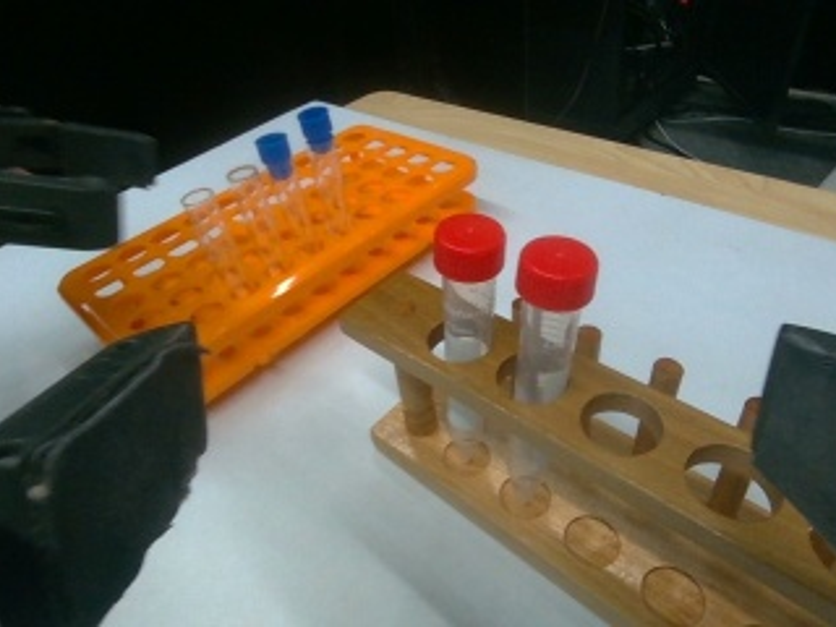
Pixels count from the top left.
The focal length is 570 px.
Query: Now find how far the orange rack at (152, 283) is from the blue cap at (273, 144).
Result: They're about 10.7 centimeters apart.
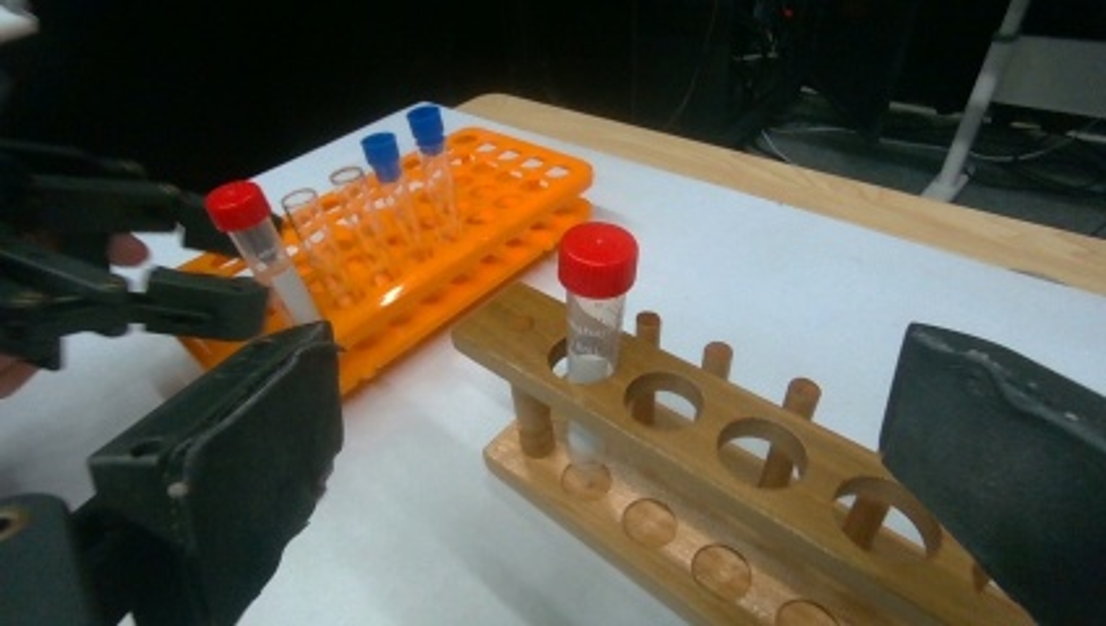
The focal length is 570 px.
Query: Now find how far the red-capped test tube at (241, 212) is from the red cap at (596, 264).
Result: They're about 14.9 centimeters apart.
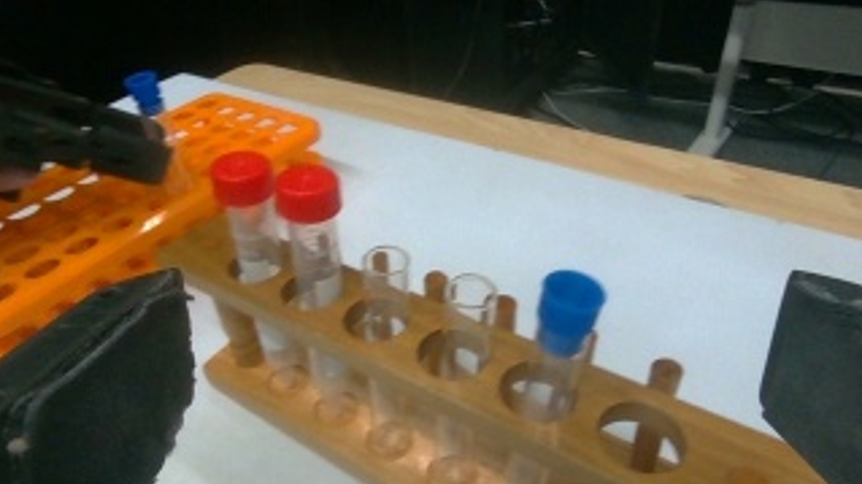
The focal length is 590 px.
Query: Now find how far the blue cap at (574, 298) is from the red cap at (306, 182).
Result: They're about 8.9 centimeters apart.
